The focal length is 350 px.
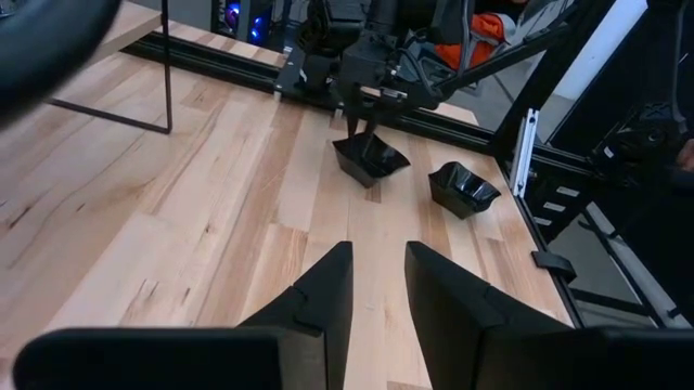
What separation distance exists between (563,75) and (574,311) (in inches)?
14.45

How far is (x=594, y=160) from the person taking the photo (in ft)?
2.303

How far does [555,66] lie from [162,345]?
65.2cm

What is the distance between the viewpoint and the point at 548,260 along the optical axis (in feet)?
1.516

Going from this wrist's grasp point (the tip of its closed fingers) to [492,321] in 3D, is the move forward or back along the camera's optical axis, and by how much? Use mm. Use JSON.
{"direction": "back", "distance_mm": 49}

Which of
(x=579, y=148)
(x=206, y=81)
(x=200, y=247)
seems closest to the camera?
(x=200, y=247)

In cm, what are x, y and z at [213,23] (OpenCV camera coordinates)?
(-88.0, -113.4, 225.2)

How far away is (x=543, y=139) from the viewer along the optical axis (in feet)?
9.957

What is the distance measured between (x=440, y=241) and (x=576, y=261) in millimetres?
1908

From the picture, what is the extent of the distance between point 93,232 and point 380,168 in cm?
33.0

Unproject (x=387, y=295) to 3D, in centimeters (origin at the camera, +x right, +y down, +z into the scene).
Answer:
(3.9, 9.9, 35.9)

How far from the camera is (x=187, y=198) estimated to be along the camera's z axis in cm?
37.7

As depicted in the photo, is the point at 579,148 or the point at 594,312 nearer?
the point at 594,312

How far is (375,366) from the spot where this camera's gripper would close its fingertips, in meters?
0.228

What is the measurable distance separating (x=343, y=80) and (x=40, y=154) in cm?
33.7

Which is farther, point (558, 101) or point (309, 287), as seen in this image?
point (558, 101)

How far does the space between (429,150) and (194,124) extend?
376mm

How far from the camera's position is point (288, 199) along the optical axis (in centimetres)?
42.1

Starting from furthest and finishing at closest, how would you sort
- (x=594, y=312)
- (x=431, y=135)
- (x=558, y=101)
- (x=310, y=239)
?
(x=558, y=101), (x=594, y=312), (x=431, y=135), (x=310, y=239)

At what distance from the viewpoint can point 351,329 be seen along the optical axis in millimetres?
319

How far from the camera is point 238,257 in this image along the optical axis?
342mm

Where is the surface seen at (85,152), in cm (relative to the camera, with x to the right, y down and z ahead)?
(-29.3, -5.2, 38.5)

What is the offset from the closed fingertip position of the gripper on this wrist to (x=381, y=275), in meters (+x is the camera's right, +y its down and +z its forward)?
(0.024, 0.063, 0.266)

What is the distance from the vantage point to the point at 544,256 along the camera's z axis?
46.6 centimetres

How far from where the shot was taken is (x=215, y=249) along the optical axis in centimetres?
34.1

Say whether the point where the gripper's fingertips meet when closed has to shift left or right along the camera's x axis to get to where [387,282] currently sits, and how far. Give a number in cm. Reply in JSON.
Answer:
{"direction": "right", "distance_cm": 3.0}

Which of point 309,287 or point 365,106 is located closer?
point 309,287
